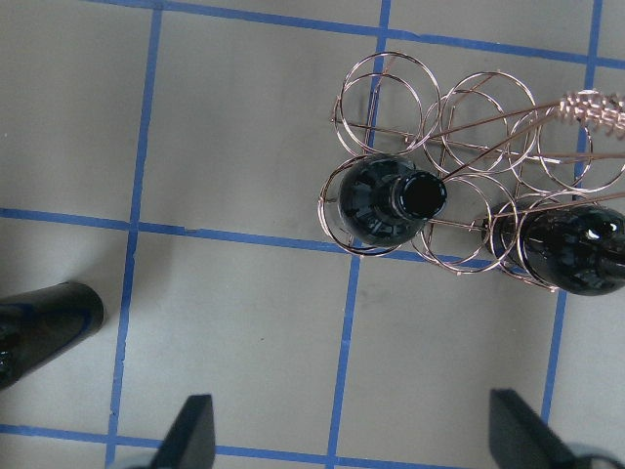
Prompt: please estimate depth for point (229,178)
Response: 49 centimetres

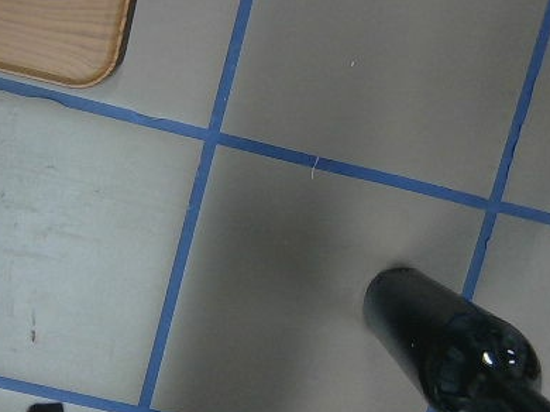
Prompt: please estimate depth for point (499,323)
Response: 41 centimetres

